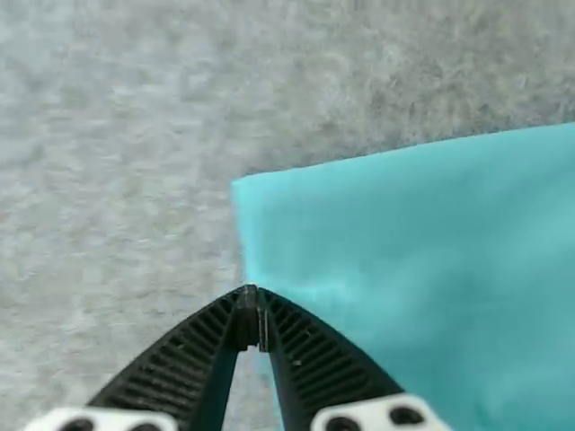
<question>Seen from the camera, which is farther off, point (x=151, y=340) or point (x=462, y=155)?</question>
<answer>Point (x=151, y=340)</answer>
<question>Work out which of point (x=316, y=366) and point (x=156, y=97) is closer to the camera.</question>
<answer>Point (x=316, y=366)</answer>
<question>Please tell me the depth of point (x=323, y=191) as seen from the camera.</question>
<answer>Approximately 12.9 centimeters</answer>
